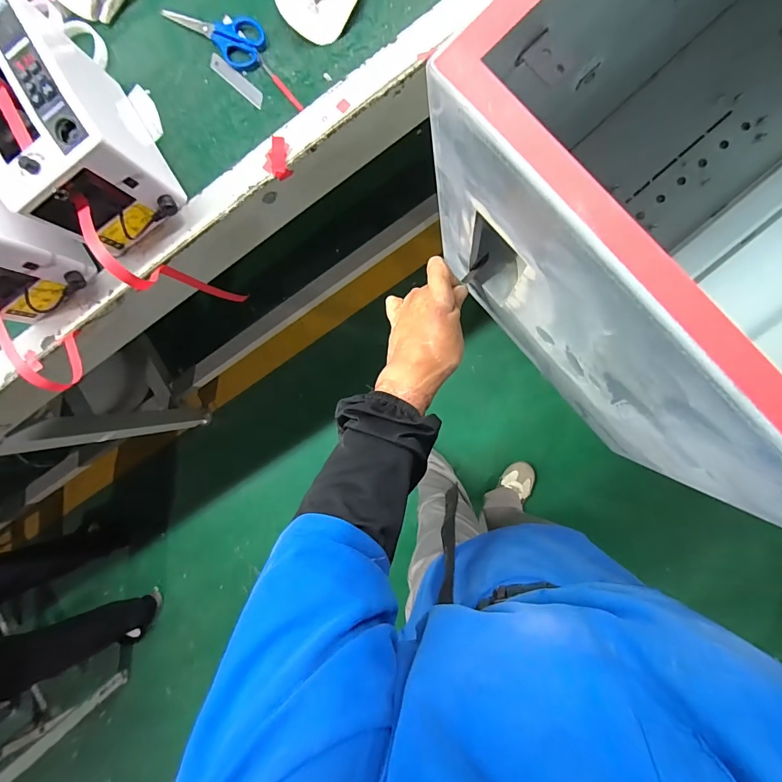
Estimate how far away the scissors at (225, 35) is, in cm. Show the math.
Edge pixels: (163, 9), (248, 72)
Physical size parallel to the image plane ≈ 14.2 cm
Apparent size = √((248 − 163)² + (72 − 9)²) = 106 px
Focal length ≈ 390 px
Distance = focal length × physical size / apparent size = 390 × 14.2 / 106 = 52.2 cm
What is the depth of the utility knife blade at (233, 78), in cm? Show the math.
Edge pixels: (211, 58), (262, 103)
Physical size parallel to the image plane ≈ 9.2 cm
Apparent size = √((262 − 211)² + (103 − 58)²) = 68 px
Distance = focal length × physical size / apparent size = 390 × 9.2 / 68 = 52.8 cm
